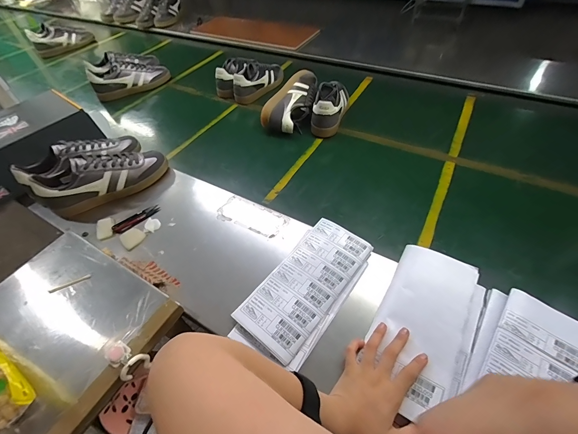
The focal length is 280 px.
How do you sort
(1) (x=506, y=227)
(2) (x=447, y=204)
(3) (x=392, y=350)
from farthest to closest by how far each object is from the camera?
(2) (x=447, y=204), (1) (x=506, y=227), (3) (x=392, y=350)

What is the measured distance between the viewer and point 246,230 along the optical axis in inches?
22.84

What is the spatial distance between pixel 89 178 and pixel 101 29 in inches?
75.71

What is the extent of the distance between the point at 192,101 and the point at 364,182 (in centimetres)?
75.2

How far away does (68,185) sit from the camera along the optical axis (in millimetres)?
612

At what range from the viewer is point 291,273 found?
1.639ft

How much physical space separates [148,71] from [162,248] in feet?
2.787

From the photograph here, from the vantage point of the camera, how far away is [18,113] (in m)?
0.755

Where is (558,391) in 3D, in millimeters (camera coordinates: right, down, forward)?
(105, 68, 110)

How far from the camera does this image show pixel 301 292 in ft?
1.553

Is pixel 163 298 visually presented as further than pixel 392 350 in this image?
Yes

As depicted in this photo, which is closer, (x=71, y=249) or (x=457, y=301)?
(x=457, y=301)

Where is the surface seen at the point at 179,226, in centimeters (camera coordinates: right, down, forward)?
(-23.6, 2.1, 60.6)

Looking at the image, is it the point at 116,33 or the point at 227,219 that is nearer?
the point at 227,219

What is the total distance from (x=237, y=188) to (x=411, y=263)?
43.7 centimetres

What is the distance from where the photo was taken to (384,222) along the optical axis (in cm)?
61.4

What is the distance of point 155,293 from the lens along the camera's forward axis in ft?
1.593

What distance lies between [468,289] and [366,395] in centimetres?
24.1

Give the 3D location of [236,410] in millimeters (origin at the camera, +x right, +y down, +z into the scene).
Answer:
(-31, 116, 169)

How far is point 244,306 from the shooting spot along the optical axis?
0.468m

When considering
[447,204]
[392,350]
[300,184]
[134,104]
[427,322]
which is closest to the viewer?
[392,350]

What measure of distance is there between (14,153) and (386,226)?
900 mm

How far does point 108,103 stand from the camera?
1076 millimetres
